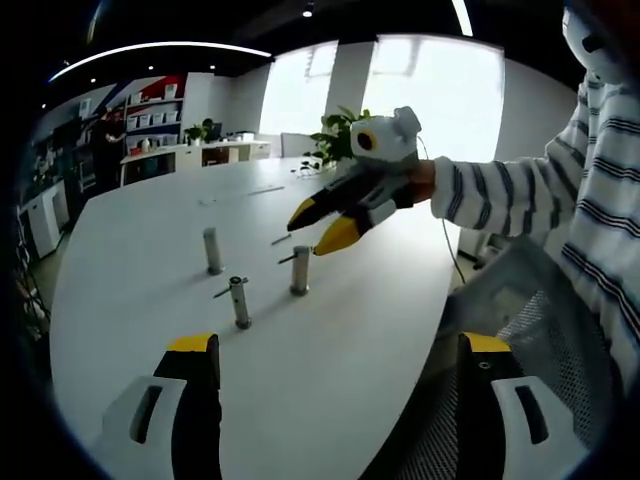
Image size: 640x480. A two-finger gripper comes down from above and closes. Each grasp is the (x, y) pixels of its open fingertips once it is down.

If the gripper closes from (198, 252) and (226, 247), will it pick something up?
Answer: Yes

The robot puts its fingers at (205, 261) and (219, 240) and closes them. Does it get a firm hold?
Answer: Yes

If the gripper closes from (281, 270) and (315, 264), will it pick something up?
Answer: Yes

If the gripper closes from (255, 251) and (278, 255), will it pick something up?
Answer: No

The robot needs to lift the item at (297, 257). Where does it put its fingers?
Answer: [[287, 267], [313, 272]]

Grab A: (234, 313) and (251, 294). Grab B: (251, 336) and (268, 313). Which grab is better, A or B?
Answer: A

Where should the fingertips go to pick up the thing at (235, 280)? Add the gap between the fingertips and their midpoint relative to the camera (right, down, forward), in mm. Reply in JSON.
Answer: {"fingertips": [[230, 294], [253, 310]], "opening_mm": 34, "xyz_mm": [-95, 59, 195]}

